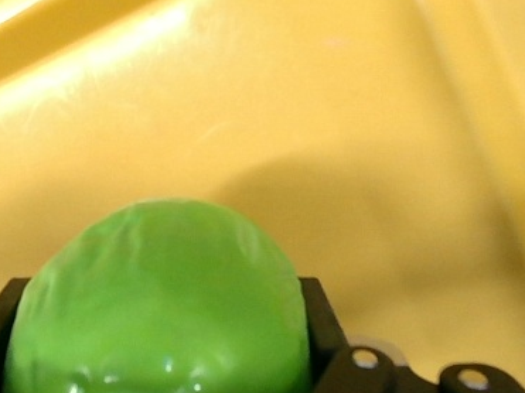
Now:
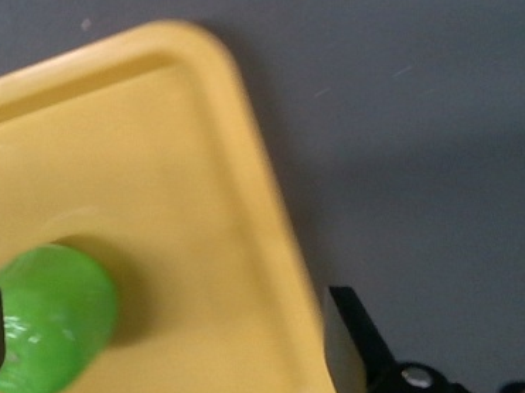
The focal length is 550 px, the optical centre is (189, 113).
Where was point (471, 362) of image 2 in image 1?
out of view
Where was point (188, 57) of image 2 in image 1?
out of view
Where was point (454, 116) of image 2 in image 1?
out of view
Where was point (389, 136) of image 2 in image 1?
out of view
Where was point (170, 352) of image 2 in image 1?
out of view
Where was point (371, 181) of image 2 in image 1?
out of view
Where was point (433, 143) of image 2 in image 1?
out of view
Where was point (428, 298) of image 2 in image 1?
out of view
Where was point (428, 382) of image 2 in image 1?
on the gripper
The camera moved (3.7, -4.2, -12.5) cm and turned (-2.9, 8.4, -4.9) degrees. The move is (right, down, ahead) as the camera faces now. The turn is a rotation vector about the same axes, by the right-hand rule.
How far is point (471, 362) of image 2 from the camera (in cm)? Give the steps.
In image 1: out of view, so can't triangulate
Depth by eye ≈ 30.4 cm
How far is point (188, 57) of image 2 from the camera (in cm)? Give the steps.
In image 1: out of view, so can't triangulate
Depth by eye ≈ 27.1 cm
